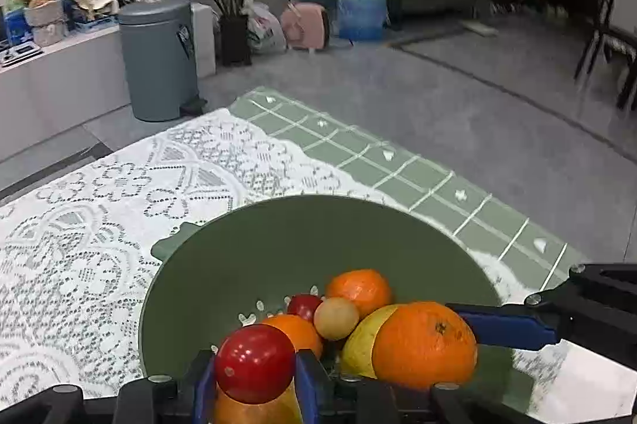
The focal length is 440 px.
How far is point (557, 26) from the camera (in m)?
3.260
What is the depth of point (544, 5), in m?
3.677
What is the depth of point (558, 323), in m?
0.143
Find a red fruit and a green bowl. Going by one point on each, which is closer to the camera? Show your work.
Red fruit: pixel (255, 364), depth: about 14.2 cm
Green bowl: pixel (317, 229), depth: about 29.8 cm
Compare the depths: 14.2 < 29.8
Answer: red fruit
